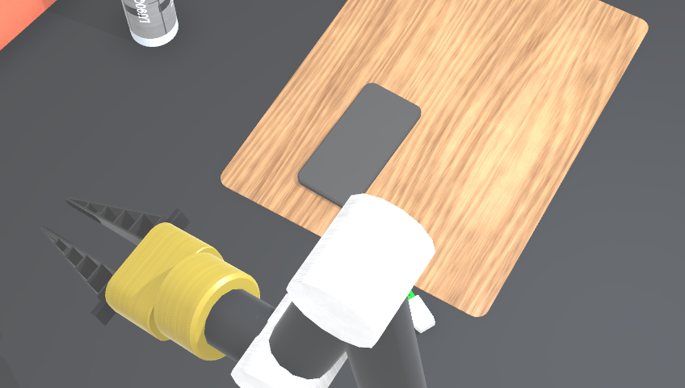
<question>What distance separates the plug from the camera (centimetres)? No need to be exact. Digits only.</question>
<answer>111</answer>
<question>gripper aperture needed for the phone (centimetres)? No need to be exact. Digits only.</question>
<answer>7</answer>
<question>what depth is the phone at
Report lengths in centimetres. No need to be exact. Digits only.</question>
<answer>120</answer>
